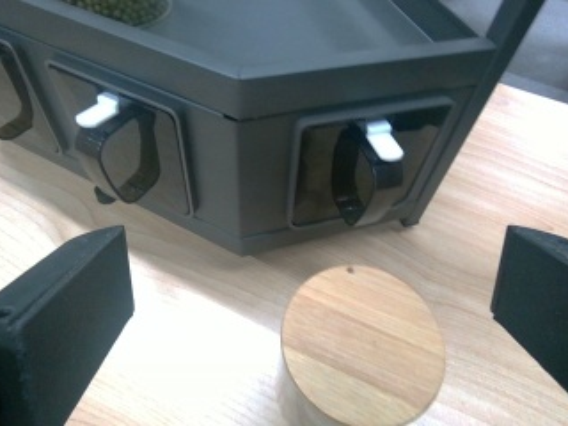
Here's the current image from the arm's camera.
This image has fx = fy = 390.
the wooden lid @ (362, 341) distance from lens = 15 centimetres
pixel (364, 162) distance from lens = 18 centimetres
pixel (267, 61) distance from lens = 19 centimetres
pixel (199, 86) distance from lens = 15 centimetres
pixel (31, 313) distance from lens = 6 centimetres
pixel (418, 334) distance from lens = 15 centimetres
